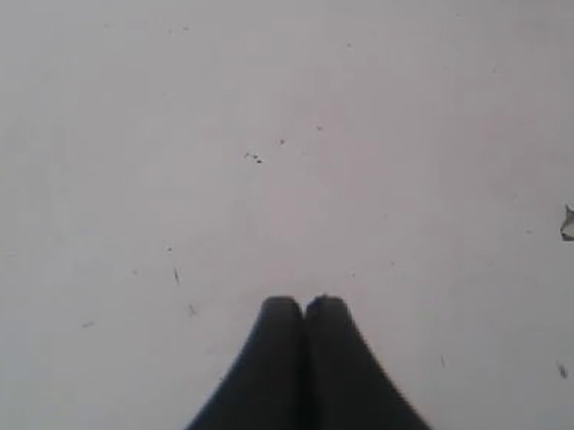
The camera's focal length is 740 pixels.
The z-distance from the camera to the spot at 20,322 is 0.28 metres.
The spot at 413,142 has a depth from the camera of 0.35 metres.
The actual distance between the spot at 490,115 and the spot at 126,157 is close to 0.18 metres.
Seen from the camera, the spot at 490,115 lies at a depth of 0.37 metres.
